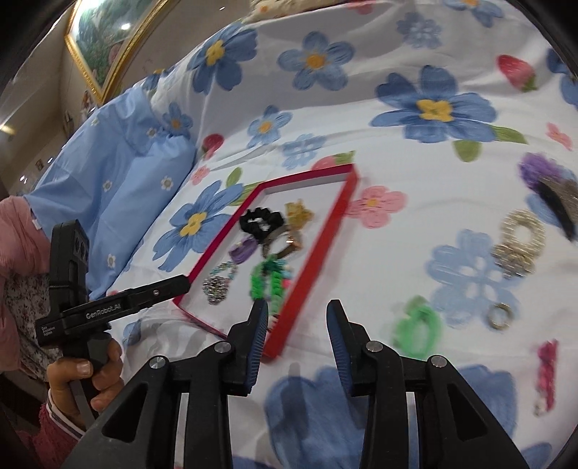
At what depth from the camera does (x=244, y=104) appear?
52.7 cm

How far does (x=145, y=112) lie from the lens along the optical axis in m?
0.638

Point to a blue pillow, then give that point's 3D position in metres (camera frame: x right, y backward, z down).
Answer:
(126, 174), at (-0.650, -0.649, -0.285)

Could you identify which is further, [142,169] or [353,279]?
[142,169]

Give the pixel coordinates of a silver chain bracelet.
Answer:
(215,286)

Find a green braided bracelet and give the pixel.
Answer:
(268, 281)

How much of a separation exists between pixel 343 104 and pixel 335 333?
52.0cm

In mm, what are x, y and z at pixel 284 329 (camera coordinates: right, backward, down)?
(-9, -193, 75)

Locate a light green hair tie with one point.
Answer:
(419, 328)

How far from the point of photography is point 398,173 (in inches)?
11.10

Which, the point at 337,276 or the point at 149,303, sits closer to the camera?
the point at 149,303

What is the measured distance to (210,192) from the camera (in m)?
0.547

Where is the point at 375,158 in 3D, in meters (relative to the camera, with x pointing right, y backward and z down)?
(0.134, -0.325, -0.146)

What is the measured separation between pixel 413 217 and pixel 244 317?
0.228 metres

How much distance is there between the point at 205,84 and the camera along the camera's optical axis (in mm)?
501

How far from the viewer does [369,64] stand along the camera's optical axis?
13.91 inches

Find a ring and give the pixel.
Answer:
(501, 316)

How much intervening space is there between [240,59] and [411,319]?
657 millimetres

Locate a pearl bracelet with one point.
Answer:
(520, 240)

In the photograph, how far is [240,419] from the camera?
0.144m

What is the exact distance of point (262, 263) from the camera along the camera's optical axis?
264mm

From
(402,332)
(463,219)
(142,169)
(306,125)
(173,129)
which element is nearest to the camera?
(402,332)

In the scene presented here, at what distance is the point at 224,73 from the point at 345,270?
61.5cm
